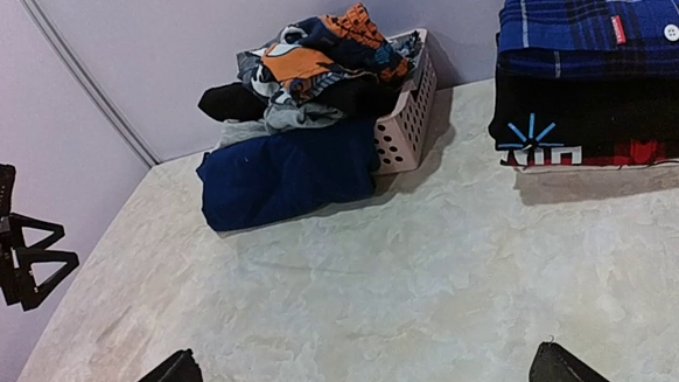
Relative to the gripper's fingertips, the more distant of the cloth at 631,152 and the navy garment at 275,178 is the navy garment.
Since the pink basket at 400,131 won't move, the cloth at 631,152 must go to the left in the image to meet it.
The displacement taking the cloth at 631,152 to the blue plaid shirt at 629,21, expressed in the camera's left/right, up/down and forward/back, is 2.5 centimetres left, 9.5 centimetres up and 4.3 centimetres back.
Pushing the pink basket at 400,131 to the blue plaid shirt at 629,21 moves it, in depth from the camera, closer
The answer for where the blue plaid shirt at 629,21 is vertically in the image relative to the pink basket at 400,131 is up.
